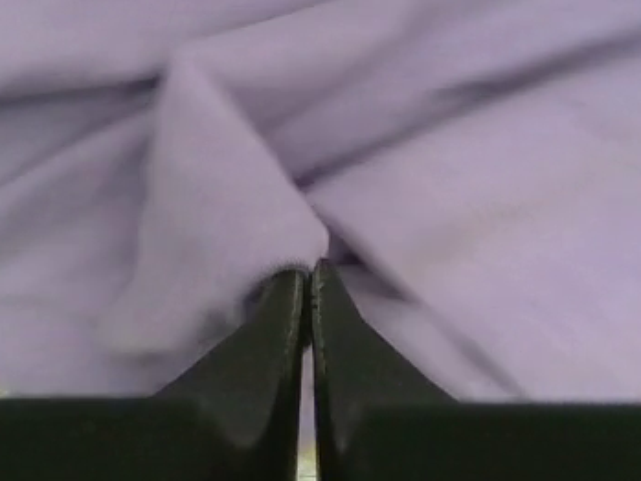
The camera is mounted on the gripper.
Relative to the camera, the point at (263, 67) is deeper than the point at (215, 478) by 14.1 cm.
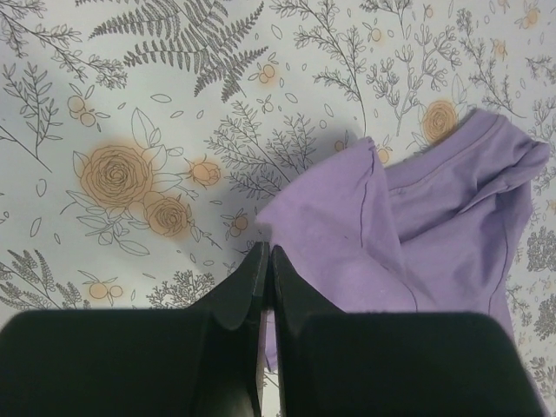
Relative to the camera, the point at (358, 80) is deeper than the point at (111, 249) by 3.9 cm.
